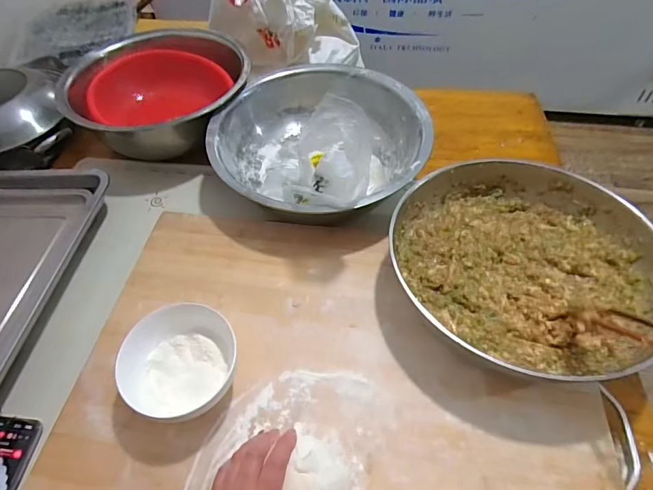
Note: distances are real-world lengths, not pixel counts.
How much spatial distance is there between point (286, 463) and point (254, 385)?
10.3cm

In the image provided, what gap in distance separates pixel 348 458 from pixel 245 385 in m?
0.14

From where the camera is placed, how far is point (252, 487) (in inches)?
14.98

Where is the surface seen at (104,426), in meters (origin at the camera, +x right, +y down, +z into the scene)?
(-0.249, 0.204, 0.449)

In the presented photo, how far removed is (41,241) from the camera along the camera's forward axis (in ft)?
2.00

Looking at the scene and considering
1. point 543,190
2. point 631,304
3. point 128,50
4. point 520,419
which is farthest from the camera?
point 128,50

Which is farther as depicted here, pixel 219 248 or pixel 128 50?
pixel 128 50

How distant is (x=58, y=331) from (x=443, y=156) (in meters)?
0.67

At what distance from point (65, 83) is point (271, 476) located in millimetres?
739

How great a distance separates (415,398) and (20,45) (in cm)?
111.6

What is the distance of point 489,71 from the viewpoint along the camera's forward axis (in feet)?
5.01

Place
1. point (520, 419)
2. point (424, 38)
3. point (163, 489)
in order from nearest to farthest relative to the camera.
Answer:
point (163, 489) → point (520, 419) → point (424, 38)

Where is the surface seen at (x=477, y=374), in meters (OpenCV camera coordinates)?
(0.171, 0.148, 0.496)

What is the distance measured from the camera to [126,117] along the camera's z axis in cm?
78.6

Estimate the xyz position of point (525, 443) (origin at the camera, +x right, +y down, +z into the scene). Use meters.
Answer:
(0.202, 0.205, 0.451)

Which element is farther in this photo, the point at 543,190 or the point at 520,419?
the point at 543,190

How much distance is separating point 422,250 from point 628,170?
131.7 cm

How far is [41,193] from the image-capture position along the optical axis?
25.24 inches

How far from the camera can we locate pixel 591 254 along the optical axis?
1.852 feet

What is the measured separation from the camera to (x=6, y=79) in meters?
0.76

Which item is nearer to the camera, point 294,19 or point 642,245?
point 642,245

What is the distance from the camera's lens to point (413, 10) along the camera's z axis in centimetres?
141.0

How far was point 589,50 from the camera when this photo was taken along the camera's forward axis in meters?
1.47
